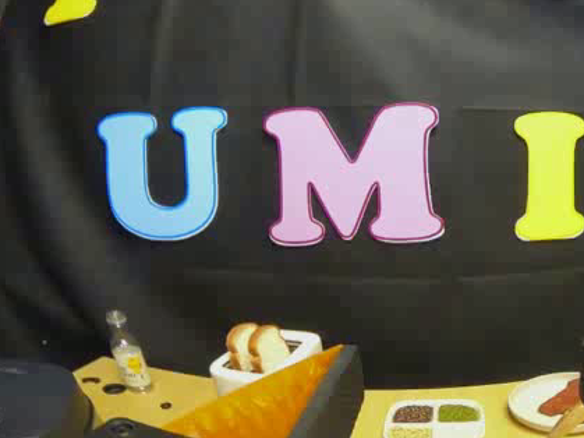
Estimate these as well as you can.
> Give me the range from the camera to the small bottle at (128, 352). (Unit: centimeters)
84.3 cm.
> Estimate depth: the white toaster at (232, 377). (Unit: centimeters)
63.8 cm.
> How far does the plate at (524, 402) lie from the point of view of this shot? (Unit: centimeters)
62.9 cm.
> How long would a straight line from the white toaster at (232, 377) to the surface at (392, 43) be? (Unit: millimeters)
786 mm.
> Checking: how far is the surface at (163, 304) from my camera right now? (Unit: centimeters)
99.9 cm.
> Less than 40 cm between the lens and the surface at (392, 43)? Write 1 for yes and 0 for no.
0
